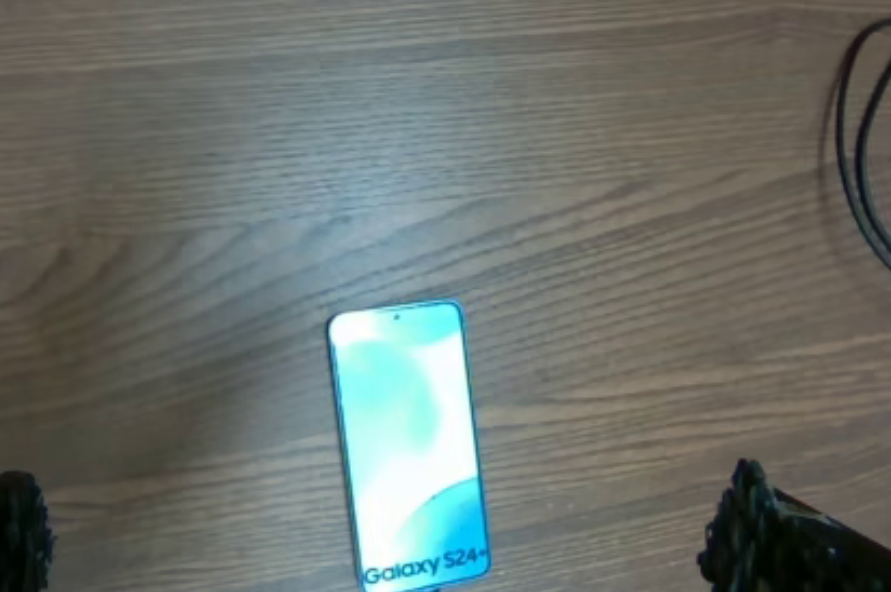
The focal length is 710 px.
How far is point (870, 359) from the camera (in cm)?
46.7
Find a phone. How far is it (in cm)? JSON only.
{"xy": [401, 379], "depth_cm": 39.0}
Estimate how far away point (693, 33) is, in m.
0.444
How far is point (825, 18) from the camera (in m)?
0.465
